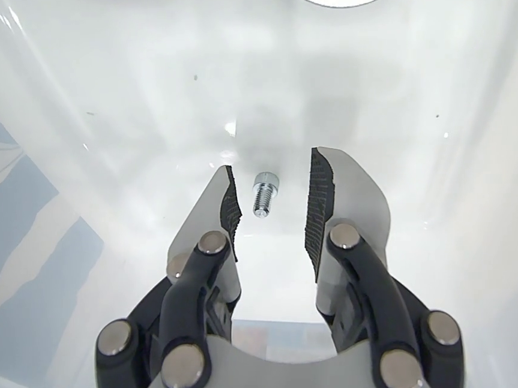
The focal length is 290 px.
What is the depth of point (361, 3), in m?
0.078
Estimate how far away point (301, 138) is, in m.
0.127
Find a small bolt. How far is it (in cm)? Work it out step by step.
Location: (266, 182)
Endpoints: (260, 217), (269, 172)
Size in the image = √((269 − 260)² + (217 − 172)²) = 46 px
True size ≈ 2.2 cm
Distance from the camera = focal length × true size / size in the image = 290 × 2.2 / 46 = 13.9 cm
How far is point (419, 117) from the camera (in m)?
0.115
